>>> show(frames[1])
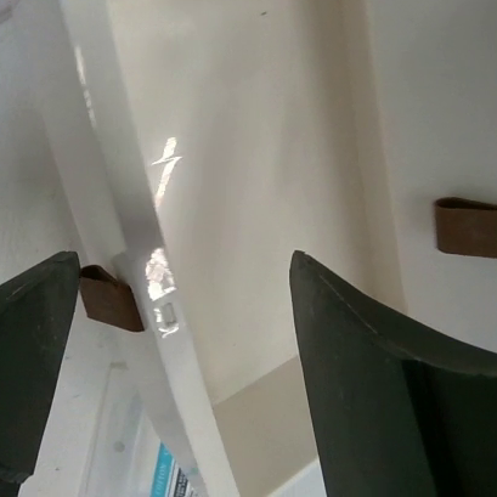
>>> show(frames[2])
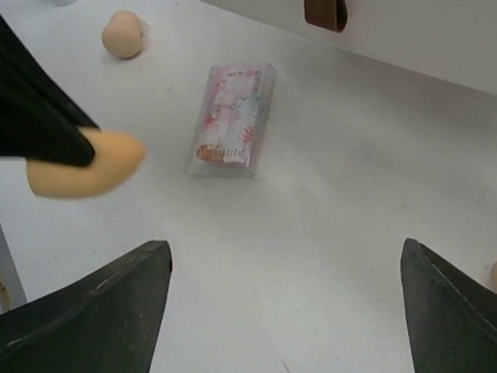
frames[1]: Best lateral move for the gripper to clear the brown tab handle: right.
